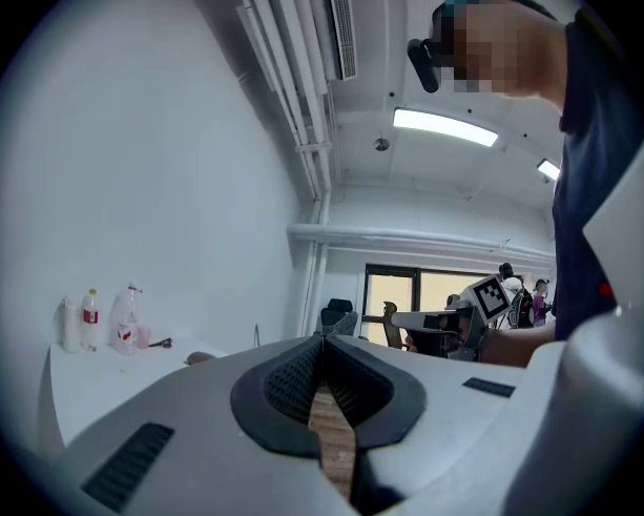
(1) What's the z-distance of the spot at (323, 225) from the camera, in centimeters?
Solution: 214.1 cm
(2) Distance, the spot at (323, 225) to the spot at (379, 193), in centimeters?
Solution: 129.2 cm
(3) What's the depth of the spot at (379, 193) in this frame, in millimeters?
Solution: 2587 mm
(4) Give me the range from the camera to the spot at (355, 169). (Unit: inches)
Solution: 102.6 in
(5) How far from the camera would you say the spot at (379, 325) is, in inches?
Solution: 92.3 in
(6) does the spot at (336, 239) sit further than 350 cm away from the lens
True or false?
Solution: False
